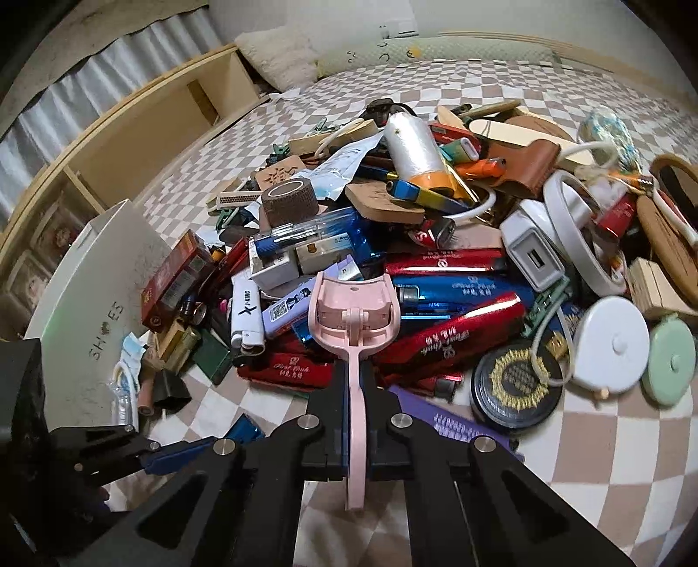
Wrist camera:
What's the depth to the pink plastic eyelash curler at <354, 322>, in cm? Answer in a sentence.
In this image, the depth of the pink plastic eyelash curler at <354, 322> is roughly 11.8 cm.

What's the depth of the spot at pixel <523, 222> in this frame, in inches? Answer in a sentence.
From the viewpoint of this photo, the spot at pixel <523, 222> is 4.9 in away.

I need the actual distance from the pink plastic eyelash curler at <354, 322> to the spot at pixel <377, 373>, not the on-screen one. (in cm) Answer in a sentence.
The straight-line distance between the pink plastic eyelash curler at <354, 322> and the spot at pixel <377, 373> is 3.6 cm.

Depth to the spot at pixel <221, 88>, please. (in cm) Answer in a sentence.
The distance between the lens and the spot at pixel <221, 88> is 72.4 cm.

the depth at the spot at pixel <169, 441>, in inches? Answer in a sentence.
The depth of the spot at pixel <169, 441> is 6.2 in.

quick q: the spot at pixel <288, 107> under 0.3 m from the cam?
no

